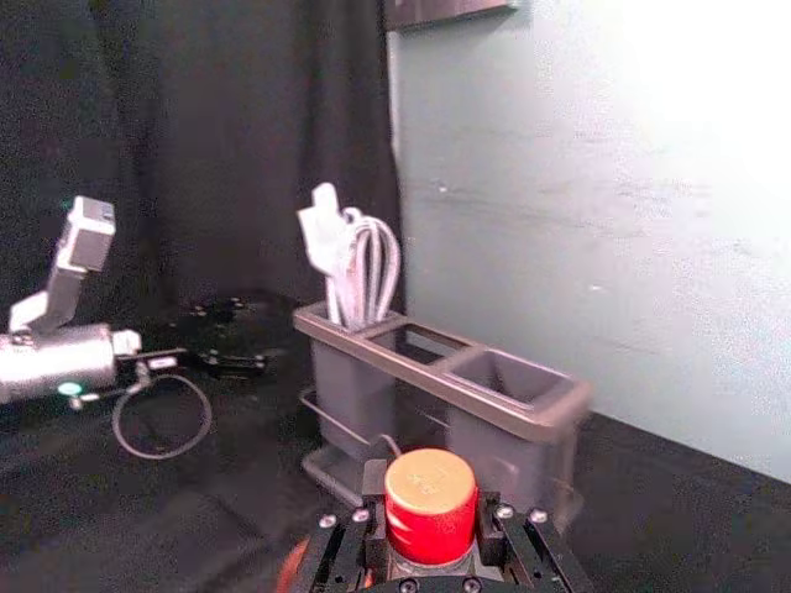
- The red cap width?
(1) 2.4 cm
(2) 3.6 cm
- 1
